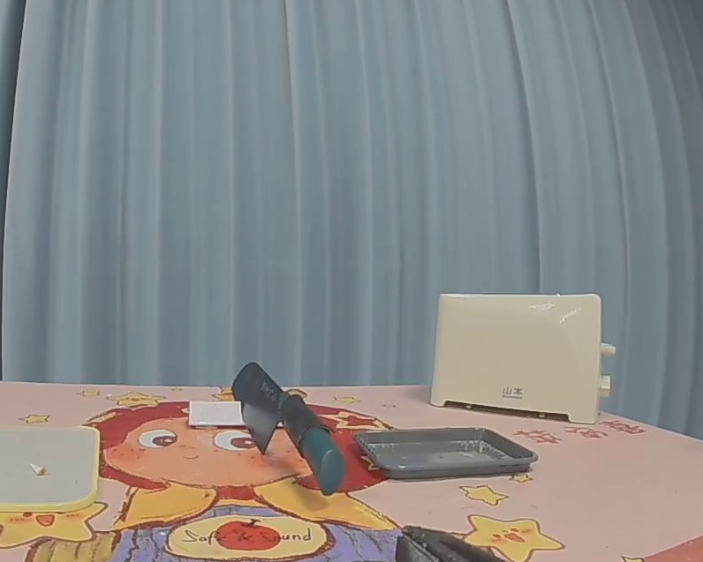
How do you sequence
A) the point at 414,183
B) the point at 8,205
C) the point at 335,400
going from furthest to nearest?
the point at 414,183 > the point at 8,205 > the point at 335,400

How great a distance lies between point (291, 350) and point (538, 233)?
2.821ft

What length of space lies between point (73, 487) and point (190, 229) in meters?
0.96

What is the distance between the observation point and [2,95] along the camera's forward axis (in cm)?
98.1

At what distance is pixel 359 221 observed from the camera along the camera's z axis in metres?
1.31

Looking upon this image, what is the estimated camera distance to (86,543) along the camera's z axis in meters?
0.20

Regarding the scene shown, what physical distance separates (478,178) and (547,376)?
0.95 m

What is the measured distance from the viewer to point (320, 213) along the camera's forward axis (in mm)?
1283

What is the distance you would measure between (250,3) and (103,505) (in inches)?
55.42

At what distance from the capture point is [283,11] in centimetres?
128.6

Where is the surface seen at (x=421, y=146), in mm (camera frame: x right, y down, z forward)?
(219, -390, 1398)

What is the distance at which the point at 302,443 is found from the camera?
0.33 m

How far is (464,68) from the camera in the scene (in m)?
1.46

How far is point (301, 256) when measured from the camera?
4.083 feet

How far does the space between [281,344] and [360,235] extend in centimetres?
37.1

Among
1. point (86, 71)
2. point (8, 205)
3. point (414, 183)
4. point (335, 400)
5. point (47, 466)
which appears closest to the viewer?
point (47, 466)

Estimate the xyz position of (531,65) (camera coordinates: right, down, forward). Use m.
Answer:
(0.643, -0.707, 1.543)

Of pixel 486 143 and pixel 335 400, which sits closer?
pixel 335 400

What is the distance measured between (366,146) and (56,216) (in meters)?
0.88

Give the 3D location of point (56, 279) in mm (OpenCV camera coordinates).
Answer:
(-758, -14, 1034)

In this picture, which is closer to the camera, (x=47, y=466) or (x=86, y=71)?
(x=47, y=466)

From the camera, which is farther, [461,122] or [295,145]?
[461,122]

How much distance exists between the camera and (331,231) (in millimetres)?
1296
